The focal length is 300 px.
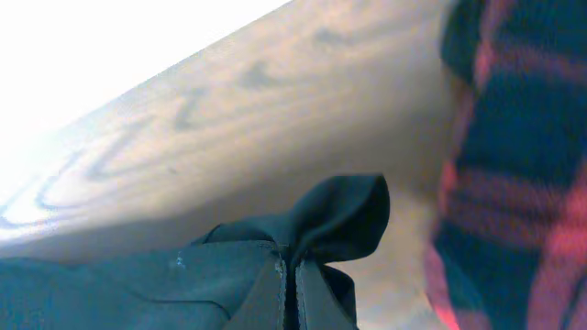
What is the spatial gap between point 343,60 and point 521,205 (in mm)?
176

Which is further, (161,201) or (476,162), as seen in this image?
(161,201)

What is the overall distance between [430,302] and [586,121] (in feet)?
0.364

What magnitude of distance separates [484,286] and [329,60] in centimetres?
20.1

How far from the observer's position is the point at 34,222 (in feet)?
1.240

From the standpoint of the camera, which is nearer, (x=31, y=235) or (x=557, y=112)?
(x=557, y=112)

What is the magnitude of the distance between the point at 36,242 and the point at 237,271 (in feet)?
0.949

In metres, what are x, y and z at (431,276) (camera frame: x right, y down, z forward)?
(0.076, 0.061, 0.160)

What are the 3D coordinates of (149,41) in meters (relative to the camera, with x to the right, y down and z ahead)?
(-0.158, -0.136, 0.329)

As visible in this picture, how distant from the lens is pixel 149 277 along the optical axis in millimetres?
288

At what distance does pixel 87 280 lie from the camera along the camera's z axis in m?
0.312

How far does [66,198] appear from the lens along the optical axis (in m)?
0.363

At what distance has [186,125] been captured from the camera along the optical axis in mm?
311

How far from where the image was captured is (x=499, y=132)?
0.130 metres

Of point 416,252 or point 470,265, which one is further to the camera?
point 416,252

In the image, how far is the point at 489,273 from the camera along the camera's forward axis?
0.421ft

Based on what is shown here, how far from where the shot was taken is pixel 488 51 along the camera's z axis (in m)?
0.137

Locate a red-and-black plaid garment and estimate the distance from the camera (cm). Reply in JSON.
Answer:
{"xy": [514, 184], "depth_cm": 12.3}
